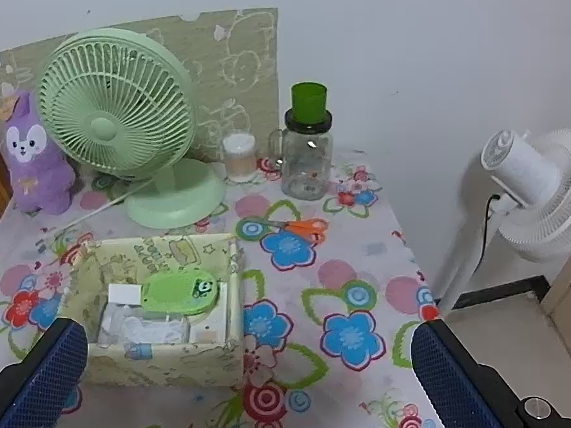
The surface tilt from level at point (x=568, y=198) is 58°.
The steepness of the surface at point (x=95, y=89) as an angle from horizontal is 86°.
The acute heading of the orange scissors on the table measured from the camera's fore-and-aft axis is 74°.
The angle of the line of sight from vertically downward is 48°.
